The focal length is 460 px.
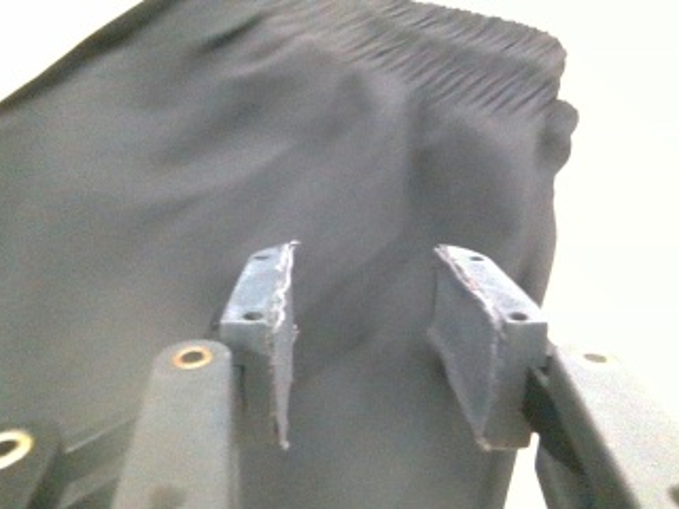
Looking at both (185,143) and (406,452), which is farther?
(185,143)

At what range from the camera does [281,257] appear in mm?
97

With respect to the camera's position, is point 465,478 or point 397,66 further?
point 397,66

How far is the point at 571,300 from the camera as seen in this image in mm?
179

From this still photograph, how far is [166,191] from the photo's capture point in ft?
0.666

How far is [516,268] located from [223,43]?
0.191m

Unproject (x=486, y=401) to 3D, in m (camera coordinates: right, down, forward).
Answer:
(0.024, 0.025, 0.077)

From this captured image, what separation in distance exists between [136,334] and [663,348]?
0.632 ft

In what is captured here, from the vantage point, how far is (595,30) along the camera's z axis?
28.3 centimetres

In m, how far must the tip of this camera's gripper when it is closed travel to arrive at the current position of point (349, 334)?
0.066

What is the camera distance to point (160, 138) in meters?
0.219

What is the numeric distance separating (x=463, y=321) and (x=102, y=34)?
0.255 m

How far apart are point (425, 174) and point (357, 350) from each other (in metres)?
0.088

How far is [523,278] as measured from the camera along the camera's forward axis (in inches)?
7.34

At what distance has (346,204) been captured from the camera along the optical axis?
0.662 feet

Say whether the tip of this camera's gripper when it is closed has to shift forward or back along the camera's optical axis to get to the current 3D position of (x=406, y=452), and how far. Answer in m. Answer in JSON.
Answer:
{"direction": "forward", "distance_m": 0.041}

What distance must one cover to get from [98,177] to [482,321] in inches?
7.54

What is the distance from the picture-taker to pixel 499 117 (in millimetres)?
230

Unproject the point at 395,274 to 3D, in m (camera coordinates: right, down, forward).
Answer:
(0.023, 0.008, 0.188)

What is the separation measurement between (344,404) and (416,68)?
17.7 centimetres

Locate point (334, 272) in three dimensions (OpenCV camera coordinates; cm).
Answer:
(-0.2, 0.7, 18.4)

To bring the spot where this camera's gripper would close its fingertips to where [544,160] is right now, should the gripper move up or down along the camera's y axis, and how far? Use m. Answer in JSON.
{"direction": "up", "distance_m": 0.051}

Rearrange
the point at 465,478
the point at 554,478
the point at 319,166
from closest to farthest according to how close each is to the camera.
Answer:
the point at 554,478 < the point at 465,478 < the point at 319,166

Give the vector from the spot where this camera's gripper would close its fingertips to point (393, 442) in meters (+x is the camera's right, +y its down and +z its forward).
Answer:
(0.013, 0.057, 0.043)

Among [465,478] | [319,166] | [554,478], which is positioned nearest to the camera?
[554,478]

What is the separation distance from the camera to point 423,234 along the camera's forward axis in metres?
0.198
